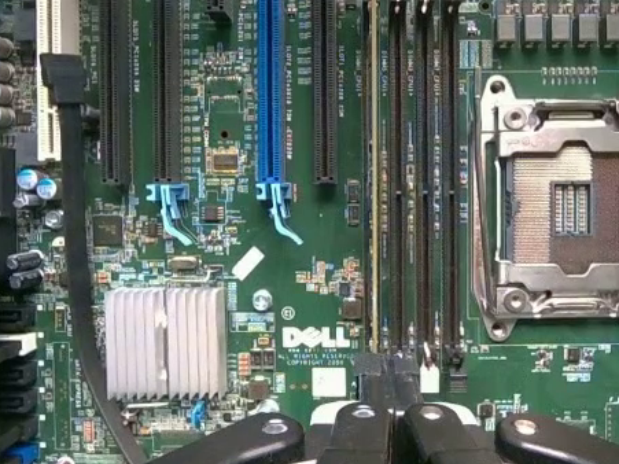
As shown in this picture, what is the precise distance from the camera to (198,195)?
0.712 feet

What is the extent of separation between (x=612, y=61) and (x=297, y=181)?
13.2 cm

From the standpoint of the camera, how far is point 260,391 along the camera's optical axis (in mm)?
218

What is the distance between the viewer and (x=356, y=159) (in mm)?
210

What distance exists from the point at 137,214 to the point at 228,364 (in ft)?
0.227

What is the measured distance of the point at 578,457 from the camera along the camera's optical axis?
9.0 centimetres

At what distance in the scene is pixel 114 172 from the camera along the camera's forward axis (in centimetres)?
21.1

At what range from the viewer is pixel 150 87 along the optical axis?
0.710 feet

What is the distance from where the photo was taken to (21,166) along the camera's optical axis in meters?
0.220

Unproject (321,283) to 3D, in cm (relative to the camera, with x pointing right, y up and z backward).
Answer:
(0.5, -2.0, -21.4)

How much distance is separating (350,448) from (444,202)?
126 mm

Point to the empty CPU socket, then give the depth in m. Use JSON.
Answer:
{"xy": [577, 202], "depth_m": 0.200}

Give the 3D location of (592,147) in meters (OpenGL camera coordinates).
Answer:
(0.107, 0.032, -0.195)

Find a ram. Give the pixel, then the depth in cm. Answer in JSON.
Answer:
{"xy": [375, 154], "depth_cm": 20.2}

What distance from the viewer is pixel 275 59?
201 mm

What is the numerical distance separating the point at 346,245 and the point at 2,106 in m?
0.145

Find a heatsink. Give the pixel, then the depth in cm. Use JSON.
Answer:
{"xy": [168, 341], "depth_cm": 21.2}
